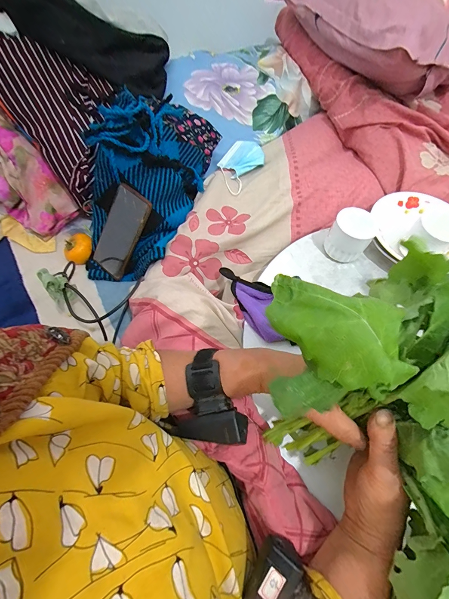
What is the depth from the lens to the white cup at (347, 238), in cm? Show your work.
Opposite edges: (364, 209), (336, 261)
Actual size parallel to the image plane ≈ 9.9 cm
Size in pixels = sqrt((364 - 336)^2 + (261 - 209)^2) = 59 px
Focal length ≈ 280 px
Distance = focal length * actual size / size in pixels = 280 * 9.9 / 59 = 47.0 cm
